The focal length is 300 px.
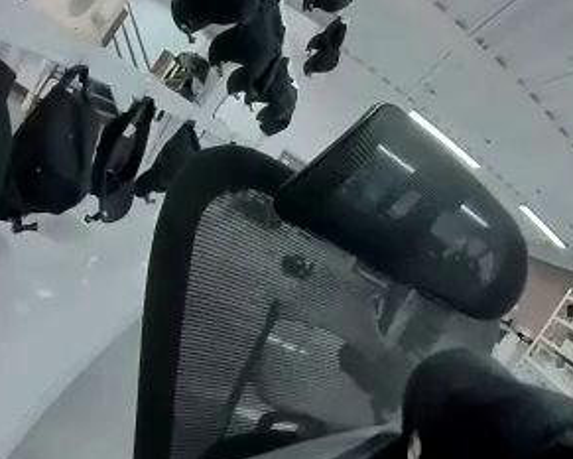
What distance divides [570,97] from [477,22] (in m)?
1.05

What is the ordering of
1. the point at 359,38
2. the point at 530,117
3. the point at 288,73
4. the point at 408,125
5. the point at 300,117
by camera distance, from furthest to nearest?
the point at 300,117
the point at 359,38
the point at 530,117
the point at 288,73
the point at 408,125

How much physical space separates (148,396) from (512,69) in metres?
3.26

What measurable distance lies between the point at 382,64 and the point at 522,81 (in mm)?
2137

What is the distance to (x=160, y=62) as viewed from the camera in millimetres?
4610

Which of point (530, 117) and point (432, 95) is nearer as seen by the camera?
point (530, 117)

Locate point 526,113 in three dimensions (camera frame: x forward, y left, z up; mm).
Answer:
(2381, -2354, 1364)

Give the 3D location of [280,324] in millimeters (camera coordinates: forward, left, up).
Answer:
(335, 10, -105)

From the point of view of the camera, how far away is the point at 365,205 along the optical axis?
30.6 centimetres

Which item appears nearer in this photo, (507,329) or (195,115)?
(195,115)

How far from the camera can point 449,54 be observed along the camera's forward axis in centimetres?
261.4

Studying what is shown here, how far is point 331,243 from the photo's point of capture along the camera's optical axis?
0.34 metres

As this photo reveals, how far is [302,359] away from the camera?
342mm

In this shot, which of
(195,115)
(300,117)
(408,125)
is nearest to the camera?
(408,125)

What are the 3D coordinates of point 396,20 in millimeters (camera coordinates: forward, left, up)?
(2760, -965, 2254)

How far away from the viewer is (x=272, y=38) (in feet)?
2.72

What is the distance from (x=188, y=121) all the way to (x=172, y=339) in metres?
0.75

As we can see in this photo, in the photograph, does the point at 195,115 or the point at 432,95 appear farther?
the point at 432,95

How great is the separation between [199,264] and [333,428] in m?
0.27

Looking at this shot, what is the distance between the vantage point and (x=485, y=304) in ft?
1.15

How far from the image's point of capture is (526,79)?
2.05m

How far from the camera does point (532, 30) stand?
1.57 meters

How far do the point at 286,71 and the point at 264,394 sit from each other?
1320mm
